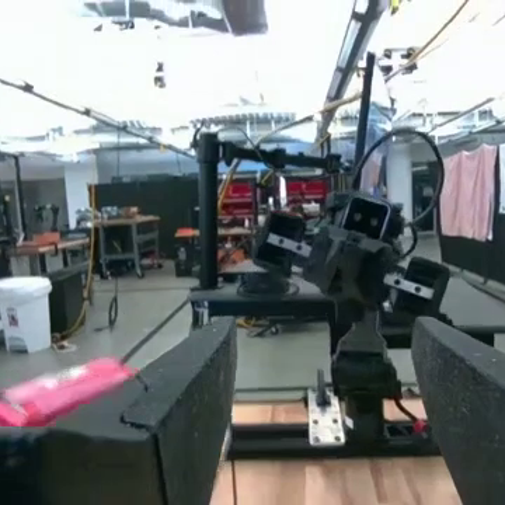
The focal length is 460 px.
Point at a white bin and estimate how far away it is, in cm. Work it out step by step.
Location: (20, 292)
Opposite edges: (21, 277), (21, 349)
Apparent size = 349 - 277 = 72 px
Actual size: about 60.1 cm
Distance = focal length * actual size / apparent size = 460 * 60.1 / 72 = 384.0 cm
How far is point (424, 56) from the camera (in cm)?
496.1
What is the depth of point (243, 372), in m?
3.18
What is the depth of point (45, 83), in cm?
454.8
